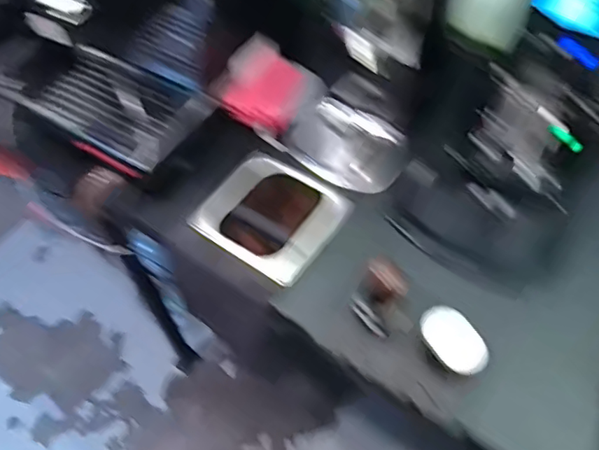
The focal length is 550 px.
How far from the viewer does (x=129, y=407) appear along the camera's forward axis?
1.604 m

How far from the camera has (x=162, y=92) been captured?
820 millimetres

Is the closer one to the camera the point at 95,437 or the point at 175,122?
the point at 175,122

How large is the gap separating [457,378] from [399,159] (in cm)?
34.1

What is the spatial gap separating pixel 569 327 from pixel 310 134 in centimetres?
47.3

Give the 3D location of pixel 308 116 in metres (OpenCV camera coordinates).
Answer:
(0.013, -0.178, 0.894)

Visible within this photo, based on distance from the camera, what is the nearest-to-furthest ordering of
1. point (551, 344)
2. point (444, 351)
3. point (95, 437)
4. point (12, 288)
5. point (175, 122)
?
point (444, 351), point (551, 344), point (175, 122), point (95, 437), point (12, 288)

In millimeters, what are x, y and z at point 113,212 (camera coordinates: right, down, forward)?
(-309, -21, 887)

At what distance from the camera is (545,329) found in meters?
0.742

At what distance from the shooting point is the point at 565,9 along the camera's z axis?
601mm

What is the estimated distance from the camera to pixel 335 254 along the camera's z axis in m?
0.775

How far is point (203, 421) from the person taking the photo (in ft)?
5.297

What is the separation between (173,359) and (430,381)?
3.741 ft

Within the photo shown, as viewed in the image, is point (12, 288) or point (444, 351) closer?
point (444, 351)

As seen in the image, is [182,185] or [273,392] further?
[273,392]

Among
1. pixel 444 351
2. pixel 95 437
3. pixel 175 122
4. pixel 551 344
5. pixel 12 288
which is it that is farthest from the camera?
pixel 12 288

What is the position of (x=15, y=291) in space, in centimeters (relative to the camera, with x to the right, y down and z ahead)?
(-97.1, 22.8, 182.1)

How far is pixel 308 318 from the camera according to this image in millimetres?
717

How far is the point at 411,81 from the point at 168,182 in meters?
0.436

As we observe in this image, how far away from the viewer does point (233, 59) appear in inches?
35.14

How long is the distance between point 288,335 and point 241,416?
0.925 feet

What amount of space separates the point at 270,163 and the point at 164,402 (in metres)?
1.008

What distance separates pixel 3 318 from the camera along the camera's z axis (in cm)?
176.2
